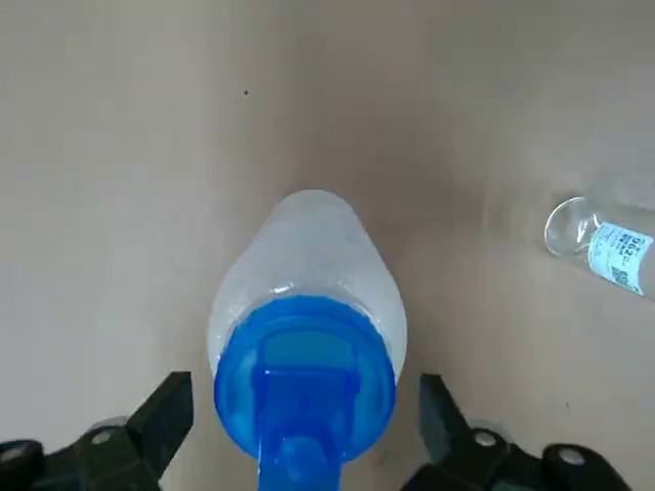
Quick one: fingertip distance to the blue-capped bottle at (304, 298)? Report lengths in centimeters. Answer: 4.1 centimeters
